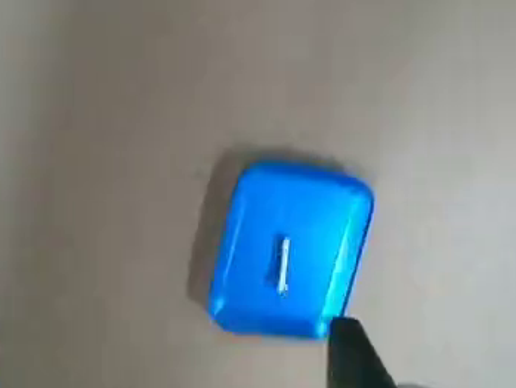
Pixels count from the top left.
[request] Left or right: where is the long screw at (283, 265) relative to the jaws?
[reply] Right.
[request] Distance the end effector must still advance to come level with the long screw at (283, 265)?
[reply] 17.5 centimeters.
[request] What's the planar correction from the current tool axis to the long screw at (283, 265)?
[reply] Right 5.8 centimeters and down 4.6 centimeters.
